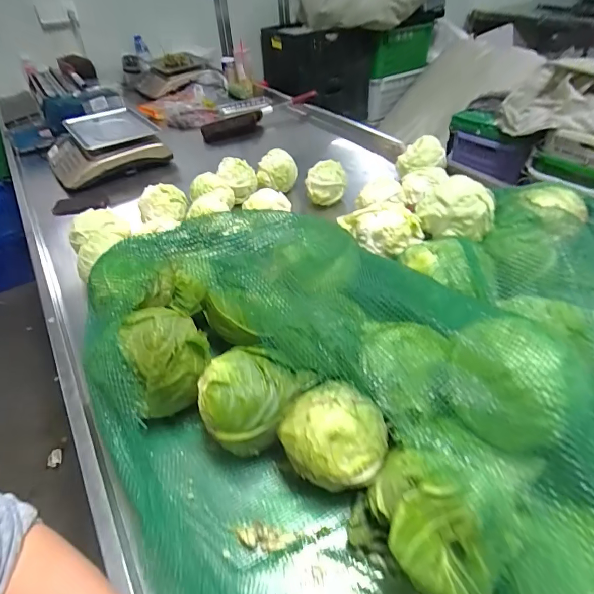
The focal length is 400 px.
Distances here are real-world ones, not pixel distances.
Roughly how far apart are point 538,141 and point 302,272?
6.680ft

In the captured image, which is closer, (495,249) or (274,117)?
(495,249)

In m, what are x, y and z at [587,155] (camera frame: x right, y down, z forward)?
(1.303, -0.633, 1.780)

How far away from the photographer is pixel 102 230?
0.931m

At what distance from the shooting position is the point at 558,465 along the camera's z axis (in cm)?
37.9

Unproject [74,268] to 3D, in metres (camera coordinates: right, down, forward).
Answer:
(-0.660, -0.084, 1.177)

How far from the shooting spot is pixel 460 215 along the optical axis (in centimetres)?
71.3

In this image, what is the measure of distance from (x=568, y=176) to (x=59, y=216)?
7.059 ft

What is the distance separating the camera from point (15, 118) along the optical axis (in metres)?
1.766

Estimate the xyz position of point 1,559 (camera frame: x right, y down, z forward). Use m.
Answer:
(-0.222, 0.197, 0.299)

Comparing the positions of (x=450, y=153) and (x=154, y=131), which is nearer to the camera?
(x=154, y=131)

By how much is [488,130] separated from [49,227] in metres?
2.183

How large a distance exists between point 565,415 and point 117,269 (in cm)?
62.9

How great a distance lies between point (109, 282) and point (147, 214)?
1.310 ft

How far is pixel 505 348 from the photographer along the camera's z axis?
16.67 inches

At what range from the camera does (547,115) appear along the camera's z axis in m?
1.871

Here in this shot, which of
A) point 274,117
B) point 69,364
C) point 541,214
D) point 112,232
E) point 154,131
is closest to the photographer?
point 69,364

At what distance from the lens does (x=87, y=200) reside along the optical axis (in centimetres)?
122.5

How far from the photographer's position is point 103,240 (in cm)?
81.6

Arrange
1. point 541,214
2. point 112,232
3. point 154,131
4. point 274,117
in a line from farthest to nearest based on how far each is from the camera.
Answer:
1. point 274,117
2. point 154,131
3. point 112,232
4. point 541,214

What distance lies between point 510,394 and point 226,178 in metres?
0.941

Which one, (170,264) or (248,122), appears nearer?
(170,264)

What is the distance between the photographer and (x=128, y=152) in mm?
1325
